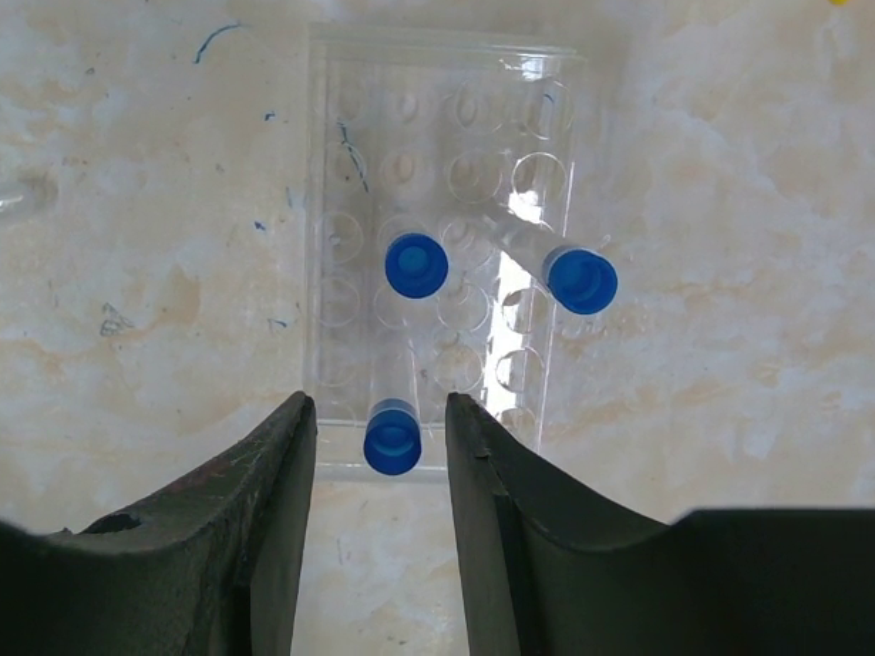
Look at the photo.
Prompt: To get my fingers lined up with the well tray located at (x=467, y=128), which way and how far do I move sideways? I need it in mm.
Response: 26mm to the right.

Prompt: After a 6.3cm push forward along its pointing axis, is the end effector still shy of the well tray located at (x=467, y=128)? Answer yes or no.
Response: Yes.

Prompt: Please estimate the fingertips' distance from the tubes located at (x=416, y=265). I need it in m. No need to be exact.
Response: Approximately 0.04m.

